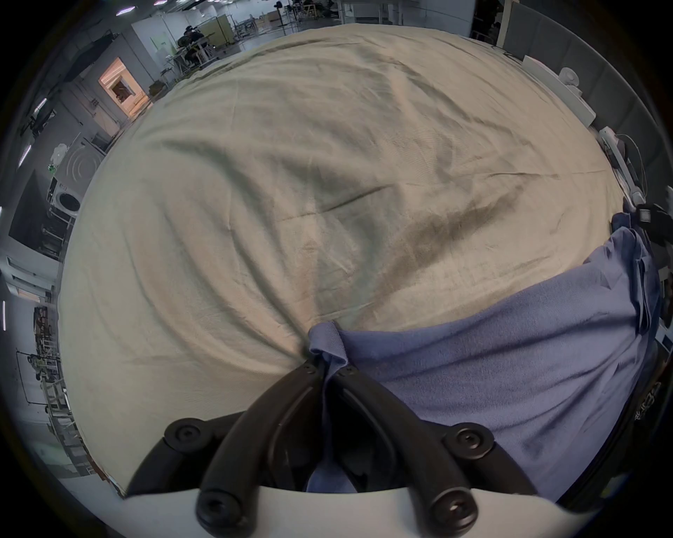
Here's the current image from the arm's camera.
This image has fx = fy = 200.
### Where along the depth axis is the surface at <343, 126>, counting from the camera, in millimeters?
Approximately 115 mm.

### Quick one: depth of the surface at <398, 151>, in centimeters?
Maybe 10.6 cm.

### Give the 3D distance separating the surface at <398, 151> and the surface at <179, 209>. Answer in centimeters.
About 15.9 cm, straight-line.

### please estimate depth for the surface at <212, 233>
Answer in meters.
It's roughly 0.104 m from the lens.

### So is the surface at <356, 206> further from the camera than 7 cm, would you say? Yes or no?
yes

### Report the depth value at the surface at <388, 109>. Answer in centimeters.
I'd estimate 11.8 cm.

